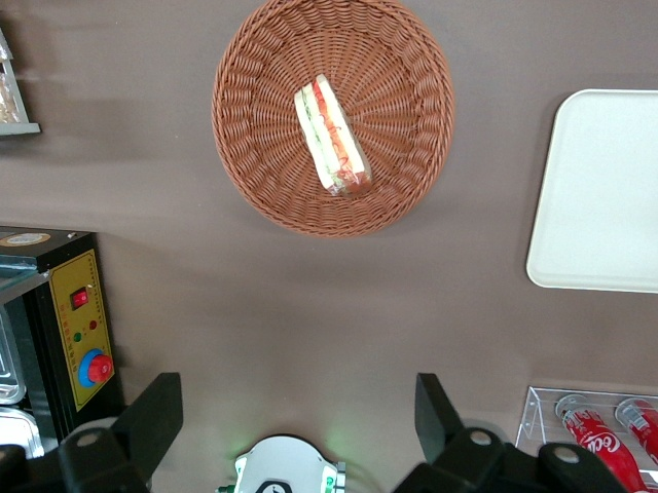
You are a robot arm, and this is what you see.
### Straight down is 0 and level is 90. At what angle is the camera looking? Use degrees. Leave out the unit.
20

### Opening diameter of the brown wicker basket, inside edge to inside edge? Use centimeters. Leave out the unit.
27.7

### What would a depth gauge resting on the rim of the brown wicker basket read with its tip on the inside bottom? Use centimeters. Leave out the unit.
4.3

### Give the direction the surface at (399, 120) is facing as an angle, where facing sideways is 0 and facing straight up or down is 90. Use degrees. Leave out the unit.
88

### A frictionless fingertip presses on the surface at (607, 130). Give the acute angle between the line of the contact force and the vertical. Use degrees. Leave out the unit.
0

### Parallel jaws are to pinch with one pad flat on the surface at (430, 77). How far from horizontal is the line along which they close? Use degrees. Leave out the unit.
27

